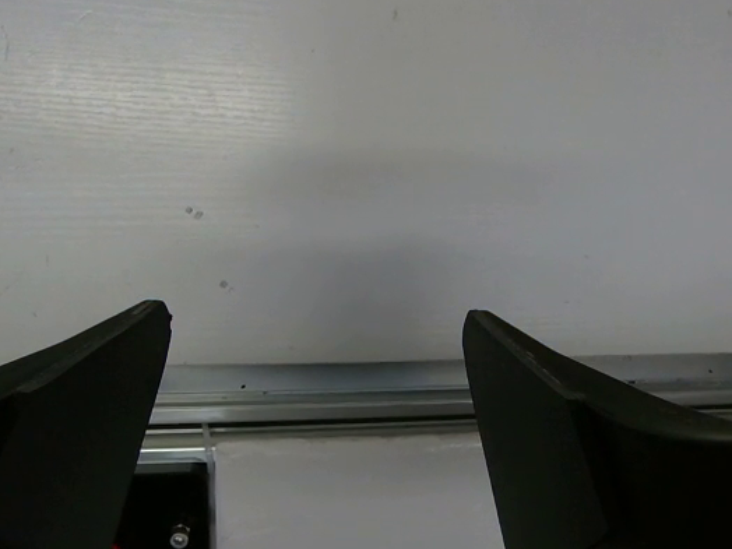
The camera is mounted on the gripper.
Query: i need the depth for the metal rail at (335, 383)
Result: 312 mm
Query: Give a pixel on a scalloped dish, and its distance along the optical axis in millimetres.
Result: scalloped dish not visible
